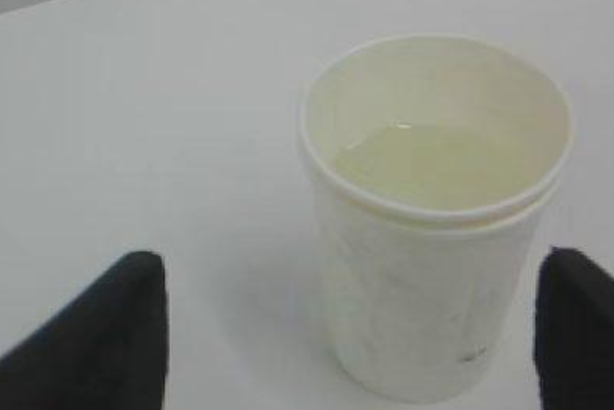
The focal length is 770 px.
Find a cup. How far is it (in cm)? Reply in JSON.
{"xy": [418, 280], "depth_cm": 18.9}
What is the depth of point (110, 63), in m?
0.380
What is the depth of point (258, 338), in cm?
25.2
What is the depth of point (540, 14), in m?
0.424
